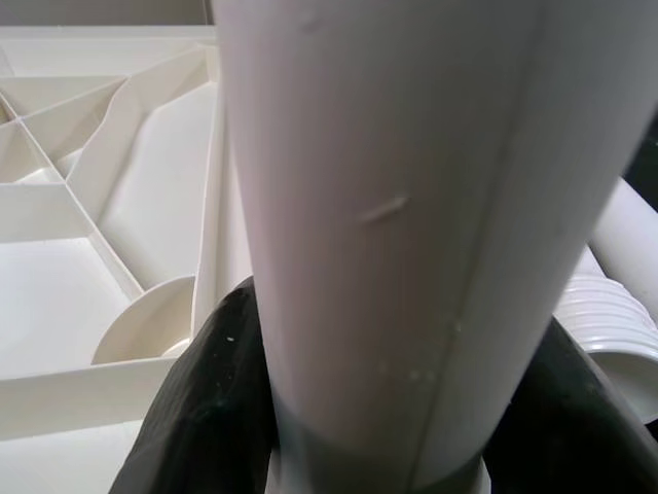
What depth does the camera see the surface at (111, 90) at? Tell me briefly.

The depth of the surface at (111, 90) is 28.0cm.

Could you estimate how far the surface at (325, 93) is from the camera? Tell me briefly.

The surface at (325, 93) has a depth from the camera of 4.4cm.

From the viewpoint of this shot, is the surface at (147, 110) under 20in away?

Yep

